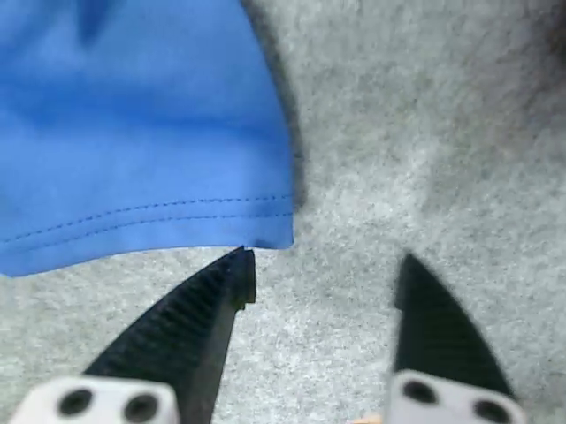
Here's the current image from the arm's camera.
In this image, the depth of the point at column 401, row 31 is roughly 10.1cm.
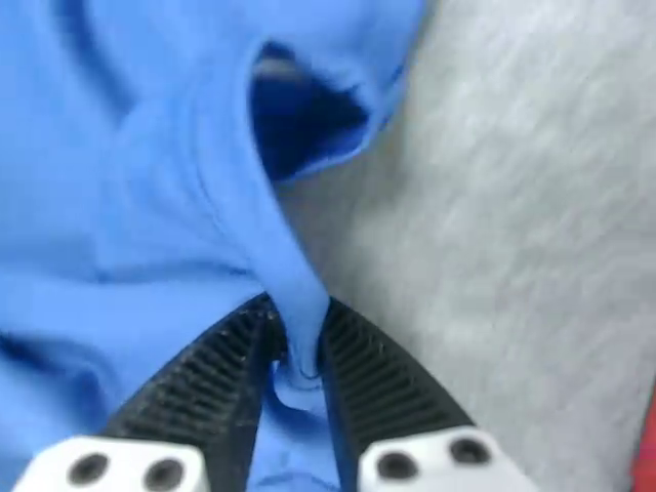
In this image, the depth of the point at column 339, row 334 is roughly 11.5cm.
